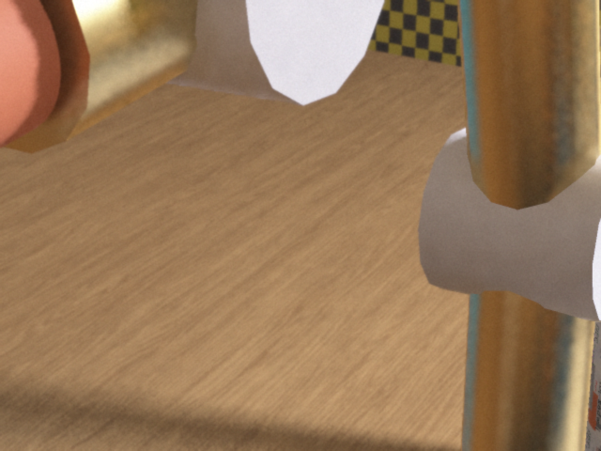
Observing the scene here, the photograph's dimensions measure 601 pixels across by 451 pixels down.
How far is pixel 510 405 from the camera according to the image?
68.4 cm

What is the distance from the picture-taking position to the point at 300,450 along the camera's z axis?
2.33 meters

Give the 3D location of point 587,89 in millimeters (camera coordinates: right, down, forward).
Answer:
(111, -52, 633)

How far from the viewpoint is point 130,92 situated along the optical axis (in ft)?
1.18

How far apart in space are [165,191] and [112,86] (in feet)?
10.33

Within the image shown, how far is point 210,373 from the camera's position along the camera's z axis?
2.58m

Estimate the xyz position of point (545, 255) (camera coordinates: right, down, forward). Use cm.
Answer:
(9.6, 1.2, 64.7)

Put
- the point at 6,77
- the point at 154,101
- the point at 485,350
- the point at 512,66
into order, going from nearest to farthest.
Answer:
the point at 6,77, the point at 512,66, the point at 485,350, the point at 154,101

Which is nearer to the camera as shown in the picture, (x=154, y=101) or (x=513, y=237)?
(x=513, y=237)

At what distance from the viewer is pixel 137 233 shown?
3.22 m

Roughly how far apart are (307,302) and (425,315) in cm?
21.1

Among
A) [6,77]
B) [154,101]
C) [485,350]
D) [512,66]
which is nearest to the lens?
[6,77]

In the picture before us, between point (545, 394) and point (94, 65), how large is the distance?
38.5 cm

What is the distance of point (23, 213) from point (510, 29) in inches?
109.71

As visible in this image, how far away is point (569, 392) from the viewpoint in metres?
0.69

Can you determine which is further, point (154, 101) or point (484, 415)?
point (154, 101)

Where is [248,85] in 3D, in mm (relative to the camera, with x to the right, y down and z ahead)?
(-12, -32, 377)

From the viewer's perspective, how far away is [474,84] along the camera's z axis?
25.09 inches

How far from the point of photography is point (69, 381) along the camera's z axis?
254.2cm

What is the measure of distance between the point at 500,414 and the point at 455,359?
1.98 meters

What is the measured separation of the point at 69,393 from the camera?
2499 millimetres

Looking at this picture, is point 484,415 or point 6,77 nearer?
point 6,77

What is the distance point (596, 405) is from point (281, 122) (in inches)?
129.10
